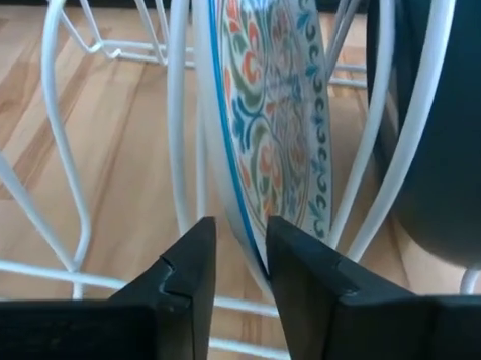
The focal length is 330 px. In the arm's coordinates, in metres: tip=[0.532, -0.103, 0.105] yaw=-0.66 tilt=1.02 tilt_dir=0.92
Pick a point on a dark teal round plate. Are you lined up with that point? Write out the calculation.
Dark teal round plate: at (465, 128)
Where the gripper would land if lowered vertically: (239, 315)
Offset right in the picture ≈ 0.073 m
Offset up in the picture ≈ 0.028 m
Picture right, in the arm's axes = (cos(yaw), sin(yaw)) = (cos(-0.66), sin(-0.66)) = (0.790, -0.613)
Picture up, in the arm's axes = (-sin(yaw), cos(yaw)) = (0.613, 0.790)
Move = offset right × picture right + offset up × picture up = 0.073 × (0.790, -0.613) + 0.028 × (0.613, 0.790) = (0.075, -0.023) m
New position = tip + move = (0.532, -0.103) + (0.075, -0.023) = (0.607, -0.126) m
Distance to move = √(0.075² + (-0.023)²) = 0.078 m
Lined up (within 0.02 m)? 0.078 ≥ 0.02, so no
